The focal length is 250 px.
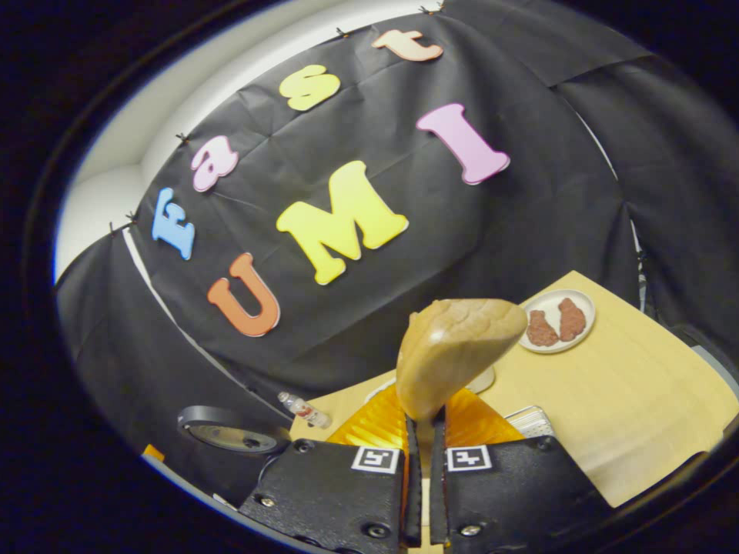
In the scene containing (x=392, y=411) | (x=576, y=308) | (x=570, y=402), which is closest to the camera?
(x=392, y=411)

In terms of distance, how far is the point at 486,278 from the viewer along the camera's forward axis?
2.280 feet

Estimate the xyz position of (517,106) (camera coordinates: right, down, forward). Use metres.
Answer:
(0.439, -0.654, 0.513)

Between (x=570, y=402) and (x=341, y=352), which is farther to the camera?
(x=341, y=352)

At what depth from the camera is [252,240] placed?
0.811 m

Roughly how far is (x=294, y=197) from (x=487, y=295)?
724mm

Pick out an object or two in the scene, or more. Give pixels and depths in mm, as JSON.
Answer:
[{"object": "wooden spoon", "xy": [454, 346], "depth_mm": 71}]

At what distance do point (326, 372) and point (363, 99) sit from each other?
1.131 metres

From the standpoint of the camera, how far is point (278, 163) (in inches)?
29.10

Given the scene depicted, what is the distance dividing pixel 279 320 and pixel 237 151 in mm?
751

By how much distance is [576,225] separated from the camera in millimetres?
581

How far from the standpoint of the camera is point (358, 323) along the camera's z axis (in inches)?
31.80

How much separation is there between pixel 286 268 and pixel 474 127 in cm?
79.7

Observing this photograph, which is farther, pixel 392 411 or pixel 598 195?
pixel 598 195

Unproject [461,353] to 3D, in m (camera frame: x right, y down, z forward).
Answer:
(0.029, 0.028, 0.072)

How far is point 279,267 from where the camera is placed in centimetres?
81.8

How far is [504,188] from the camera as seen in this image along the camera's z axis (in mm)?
610

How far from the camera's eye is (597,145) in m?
0.457
